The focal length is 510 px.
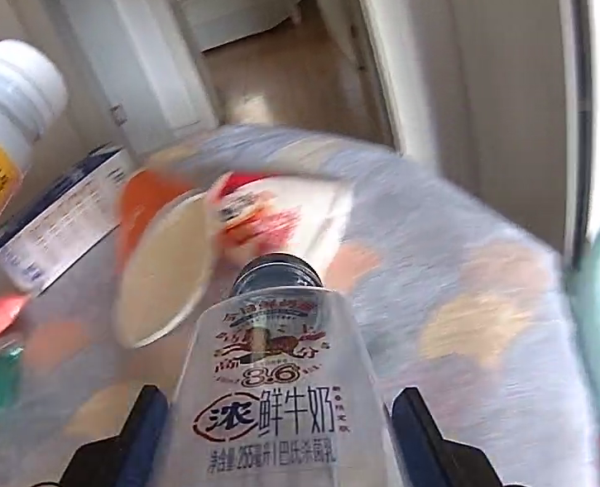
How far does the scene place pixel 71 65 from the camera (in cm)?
133.5

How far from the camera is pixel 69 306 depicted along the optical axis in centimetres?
35.9

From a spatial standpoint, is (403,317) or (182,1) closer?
(403,317)

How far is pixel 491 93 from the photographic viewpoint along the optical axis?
1035 mm

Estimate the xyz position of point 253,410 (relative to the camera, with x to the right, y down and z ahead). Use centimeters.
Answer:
(-0.9, 3.3, 9.6)

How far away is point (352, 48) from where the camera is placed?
8.894 feet

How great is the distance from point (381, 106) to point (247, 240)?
1129 mm

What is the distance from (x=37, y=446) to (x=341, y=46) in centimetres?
310.7

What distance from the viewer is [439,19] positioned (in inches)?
43.52

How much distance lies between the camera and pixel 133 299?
0.979 feet

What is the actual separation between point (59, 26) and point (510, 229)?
2.48m

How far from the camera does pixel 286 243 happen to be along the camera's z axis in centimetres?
29.7

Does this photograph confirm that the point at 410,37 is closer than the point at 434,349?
No

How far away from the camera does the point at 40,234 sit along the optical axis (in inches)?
14.96

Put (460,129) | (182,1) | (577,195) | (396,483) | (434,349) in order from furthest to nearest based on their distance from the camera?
(182,1) → (460,129) → (577,195) → (434,349) → (396,483)

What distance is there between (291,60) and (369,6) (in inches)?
86.61

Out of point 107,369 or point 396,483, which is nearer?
point 396,483

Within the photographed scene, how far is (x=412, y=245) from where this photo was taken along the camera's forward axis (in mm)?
295

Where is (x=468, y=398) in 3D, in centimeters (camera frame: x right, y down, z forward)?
(7.6, 6.9, 21.4)

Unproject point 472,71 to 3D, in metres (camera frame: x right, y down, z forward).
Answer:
(0.407, -0.410, 1.112)

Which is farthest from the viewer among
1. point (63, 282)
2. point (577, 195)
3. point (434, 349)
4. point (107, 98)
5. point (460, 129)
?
point (107, 98)

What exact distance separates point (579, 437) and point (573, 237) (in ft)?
2.31

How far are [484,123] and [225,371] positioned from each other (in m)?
1.18
